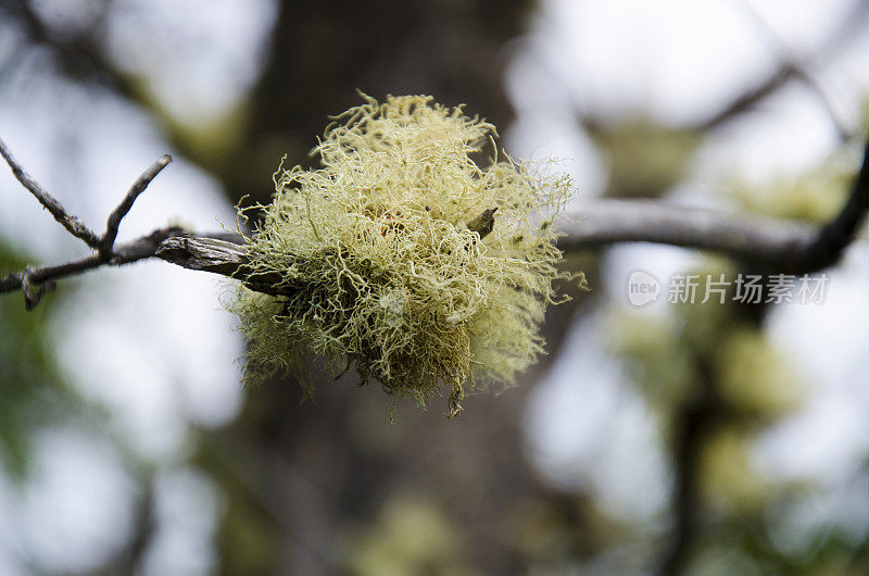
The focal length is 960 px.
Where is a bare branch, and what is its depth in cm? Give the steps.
Location: (687, 229)
Edges: (569, 225), (813, 238)
Size in pixels = √((813 − 569)² + (238 − 225)²) = 244 px
Physical size ≈ 7.2 cm
Distance = focal length × physical size / size in pixels = 960 × 7.2 / 244 = 28.3 cm
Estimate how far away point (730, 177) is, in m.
0.396
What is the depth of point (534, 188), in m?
0.233
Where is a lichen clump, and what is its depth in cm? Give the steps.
Location: (404, 255)
Edges: (238, 301), (570, 193)
Size in pixels = √((570 − 238)² + (301 − 193)²) = 349 px
Physical size ≈ 8.2 cm
Distance = focal length × physical size / size in pixels = 960 × 8.2 / 349 = 22.6 cm
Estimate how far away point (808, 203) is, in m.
0.366
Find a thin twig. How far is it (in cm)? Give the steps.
Location: (128, 204)
Edges: (100, 255), (163, 154)
Size in pixels = √((163 − 100)² + (255 − 154)²) = 119 px
Physical size ≈ 2.5 cm
Distance = focal length × physical size / size in pixels = 960 × 2.5 / 119 = 20.2 cm
